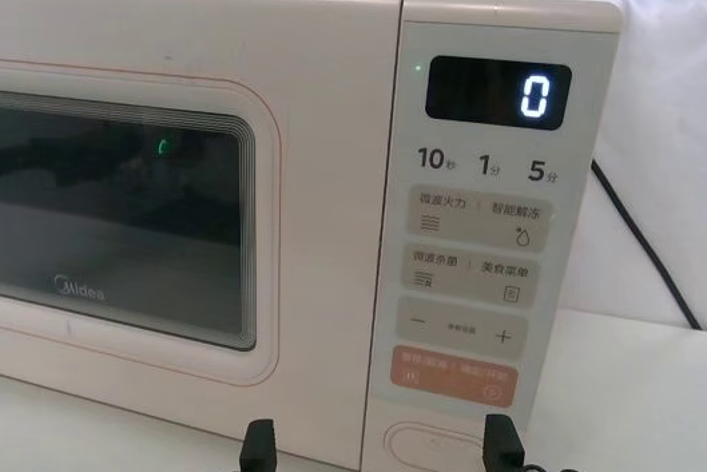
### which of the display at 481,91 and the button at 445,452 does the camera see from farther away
The button is the farther one.

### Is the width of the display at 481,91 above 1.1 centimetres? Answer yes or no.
Yes

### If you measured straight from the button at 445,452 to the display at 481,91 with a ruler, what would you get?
Just about 16.9 centimetres.

